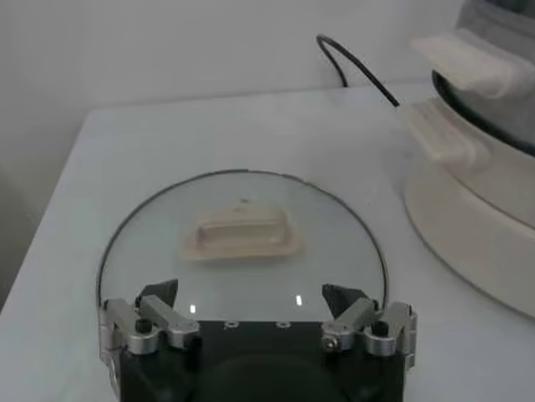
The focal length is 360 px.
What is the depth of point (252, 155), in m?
0.487
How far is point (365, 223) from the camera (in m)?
0.395
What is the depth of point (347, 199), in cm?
42.3
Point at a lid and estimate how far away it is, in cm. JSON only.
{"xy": [246, 234], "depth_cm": 33.6}
